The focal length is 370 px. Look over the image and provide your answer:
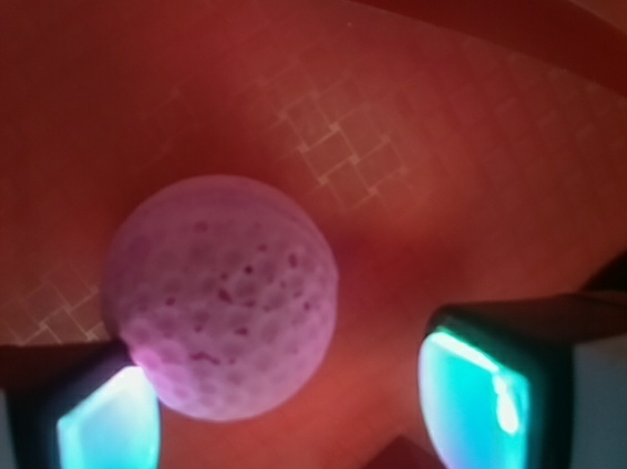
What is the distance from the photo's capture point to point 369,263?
8.5cm

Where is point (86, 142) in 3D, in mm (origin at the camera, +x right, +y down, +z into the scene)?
(-46, -19, 70)

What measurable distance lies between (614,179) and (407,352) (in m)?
0.069

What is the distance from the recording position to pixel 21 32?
63 millimetres

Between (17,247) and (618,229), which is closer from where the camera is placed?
(17,247)

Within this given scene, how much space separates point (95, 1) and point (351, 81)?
0.053m

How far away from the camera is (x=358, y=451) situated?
9.6 centimetres

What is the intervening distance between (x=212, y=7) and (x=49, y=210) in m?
0.054

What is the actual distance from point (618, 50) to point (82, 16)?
0.118 meters

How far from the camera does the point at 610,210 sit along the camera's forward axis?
0.092 m

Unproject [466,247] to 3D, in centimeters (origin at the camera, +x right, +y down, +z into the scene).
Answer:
(3.7, 0.3, 8.8)

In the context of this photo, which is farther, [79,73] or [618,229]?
[618,229]

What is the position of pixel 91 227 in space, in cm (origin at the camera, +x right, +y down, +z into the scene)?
(-4.7, -0.2, 7.4)

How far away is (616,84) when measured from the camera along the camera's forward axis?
8.5 centimetres

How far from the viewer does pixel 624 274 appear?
9.7 cm

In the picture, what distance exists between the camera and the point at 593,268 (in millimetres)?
95

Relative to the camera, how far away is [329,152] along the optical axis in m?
0.078

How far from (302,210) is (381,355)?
41 millimetres

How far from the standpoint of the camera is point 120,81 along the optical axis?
69mm

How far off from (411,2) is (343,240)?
5.2 cm
